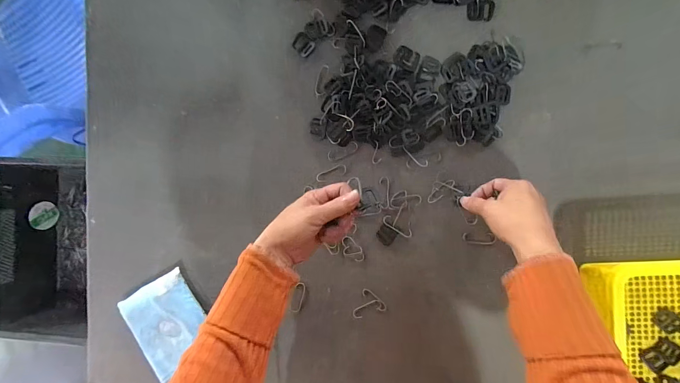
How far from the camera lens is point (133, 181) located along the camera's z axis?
0.473m

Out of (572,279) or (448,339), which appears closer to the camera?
(572,279)

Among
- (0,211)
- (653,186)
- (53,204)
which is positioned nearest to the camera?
(653,186)

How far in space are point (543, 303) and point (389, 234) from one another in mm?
199

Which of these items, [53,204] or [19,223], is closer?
[19,223]

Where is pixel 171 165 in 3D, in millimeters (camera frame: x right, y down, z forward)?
(-256, -40, 470)

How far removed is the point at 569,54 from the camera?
394 mm

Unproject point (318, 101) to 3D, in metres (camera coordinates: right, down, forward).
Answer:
(-0.030, -0.128, 0.436)

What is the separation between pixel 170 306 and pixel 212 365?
23.1cm

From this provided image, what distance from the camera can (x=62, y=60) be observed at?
32.84 inches

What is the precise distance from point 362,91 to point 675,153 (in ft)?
1.302

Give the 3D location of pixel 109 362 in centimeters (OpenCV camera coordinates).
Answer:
(-37.5, 27.8, 50.1)

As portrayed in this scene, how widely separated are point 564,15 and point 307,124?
35.6cm

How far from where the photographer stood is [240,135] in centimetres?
46.2

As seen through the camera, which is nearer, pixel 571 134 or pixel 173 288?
pixel 571 134

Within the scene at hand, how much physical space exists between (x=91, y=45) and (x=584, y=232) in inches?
30.49

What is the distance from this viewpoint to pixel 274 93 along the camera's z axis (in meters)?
0.451

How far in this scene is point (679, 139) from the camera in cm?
38.2

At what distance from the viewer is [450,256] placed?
1.395 feet

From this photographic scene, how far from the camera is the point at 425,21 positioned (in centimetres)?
41.4

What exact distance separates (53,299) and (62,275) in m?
0.054

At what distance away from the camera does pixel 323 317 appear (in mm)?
449

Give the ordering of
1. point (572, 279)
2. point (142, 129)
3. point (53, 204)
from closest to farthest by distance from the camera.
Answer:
point (572, 279) < point (142, 129) < point (53, 204)
